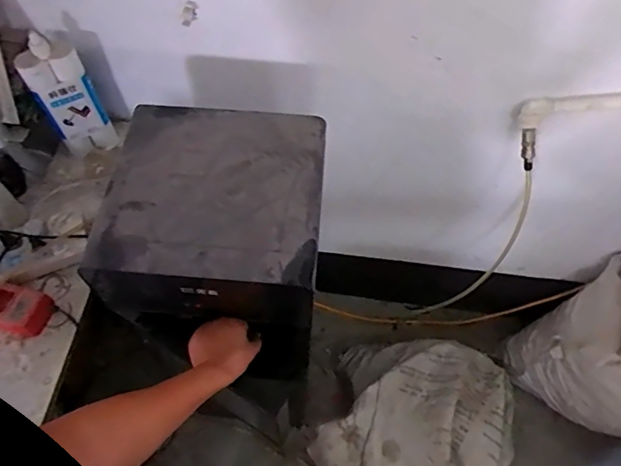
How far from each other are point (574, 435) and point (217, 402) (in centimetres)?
103.6

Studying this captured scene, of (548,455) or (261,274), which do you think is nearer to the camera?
(261,274)

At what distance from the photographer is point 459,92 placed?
863 mm

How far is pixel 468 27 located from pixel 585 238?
72.7 cm

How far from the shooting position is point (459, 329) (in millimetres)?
1611

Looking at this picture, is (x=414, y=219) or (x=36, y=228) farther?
(x=414, y=219)

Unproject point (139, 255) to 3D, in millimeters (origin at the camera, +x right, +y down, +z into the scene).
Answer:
(-222, 29, 626)

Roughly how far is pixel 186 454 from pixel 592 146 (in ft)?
4.23

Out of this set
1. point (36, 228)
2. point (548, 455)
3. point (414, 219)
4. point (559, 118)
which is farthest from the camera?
point (548, 455)

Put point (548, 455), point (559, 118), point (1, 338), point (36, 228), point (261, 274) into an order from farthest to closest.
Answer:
point (548, 455), point (559, 118), point (36, 228), point (1, 338), point (261, 274)

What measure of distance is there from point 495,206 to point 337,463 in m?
0.76

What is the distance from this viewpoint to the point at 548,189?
1139 millimetres

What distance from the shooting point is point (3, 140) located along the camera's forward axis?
88.7 centimetres

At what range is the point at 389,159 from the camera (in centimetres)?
103.5

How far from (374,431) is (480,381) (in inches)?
14.60

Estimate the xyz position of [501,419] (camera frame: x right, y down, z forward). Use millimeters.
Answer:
(504, 491, 1302)

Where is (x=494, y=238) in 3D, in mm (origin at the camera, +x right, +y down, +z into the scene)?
(465, 14, 1246)

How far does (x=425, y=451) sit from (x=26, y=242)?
1.03m

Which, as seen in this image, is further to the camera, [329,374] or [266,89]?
[329,374]

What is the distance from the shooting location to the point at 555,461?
144.4cm

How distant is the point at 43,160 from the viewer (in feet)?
3.07

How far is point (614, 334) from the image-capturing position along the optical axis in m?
1.14

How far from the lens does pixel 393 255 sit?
1393mm
